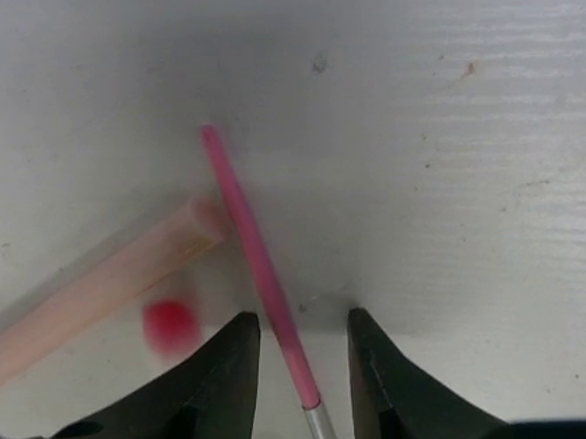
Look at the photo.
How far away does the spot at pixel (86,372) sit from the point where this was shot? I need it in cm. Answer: The depth of the spot at pixel (86,372) is 16.7 cm.
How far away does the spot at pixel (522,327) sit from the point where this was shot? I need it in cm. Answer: The depth of the spot at pixel (522,327) is 14.2 cm.
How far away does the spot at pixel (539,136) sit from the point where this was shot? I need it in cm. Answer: The depth of the spot at pixel (539,136) is 12.1 cm.
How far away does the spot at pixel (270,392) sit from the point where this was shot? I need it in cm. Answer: The depth of the spot at pixel (270,392) is 16.2 cm.
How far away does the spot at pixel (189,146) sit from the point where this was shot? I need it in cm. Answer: The depth of the spot at pixel (189,146) is 13.3 cm.
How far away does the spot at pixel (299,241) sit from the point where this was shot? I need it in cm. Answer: The depth of the spot at pixel (299,241) is 14.0 cm.
